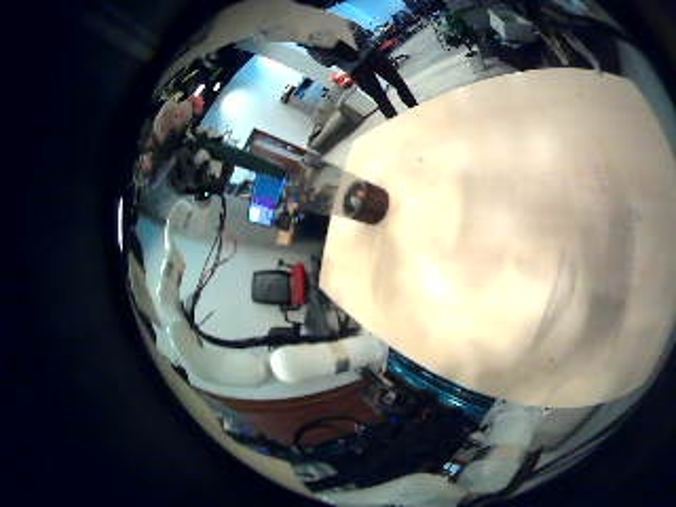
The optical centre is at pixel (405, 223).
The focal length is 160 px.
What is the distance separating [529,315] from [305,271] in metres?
2.055

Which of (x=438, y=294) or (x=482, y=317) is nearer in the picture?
(x=482, y=317)

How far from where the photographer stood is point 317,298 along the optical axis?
1876 mm

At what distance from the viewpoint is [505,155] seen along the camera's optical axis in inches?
10.56

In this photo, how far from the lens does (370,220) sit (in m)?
0.446

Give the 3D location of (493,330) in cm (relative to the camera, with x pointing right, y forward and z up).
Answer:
(15.0, 21.7, -18.4)

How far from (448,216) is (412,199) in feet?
0.375

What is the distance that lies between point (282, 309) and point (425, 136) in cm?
225.3

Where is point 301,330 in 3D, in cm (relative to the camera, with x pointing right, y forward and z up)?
(-103.7, 118.5, -106.1)

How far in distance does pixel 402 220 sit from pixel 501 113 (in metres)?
0.363

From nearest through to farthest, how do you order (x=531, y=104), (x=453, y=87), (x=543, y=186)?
(x=543, y=186), (x=531, y=104), (x=453, y=87)

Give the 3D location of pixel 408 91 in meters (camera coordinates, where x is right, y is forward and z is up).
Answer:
(0.028, 1.306, 1.326)

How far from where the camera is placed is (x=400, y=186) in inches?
17.42

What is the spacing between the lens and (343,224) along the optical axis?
60.8cm

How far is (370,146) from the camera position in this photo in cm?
61.8

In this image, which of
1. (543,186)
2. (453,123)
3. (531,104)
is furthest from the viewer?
(453,123)

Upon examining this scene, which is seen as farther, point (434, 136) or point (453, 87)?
point (453, 87)

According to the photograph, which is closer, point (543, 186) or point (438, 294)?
point (543, 186)

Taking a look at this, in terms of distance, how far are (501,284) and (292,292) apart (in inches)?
88.86

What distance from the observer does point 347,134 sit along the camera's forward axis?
282.9 cm

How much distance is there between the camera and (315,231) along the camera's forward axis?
2.274 m

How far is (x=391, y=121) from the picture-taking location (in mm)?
564

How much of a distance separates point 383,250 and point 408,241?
0.090 meters
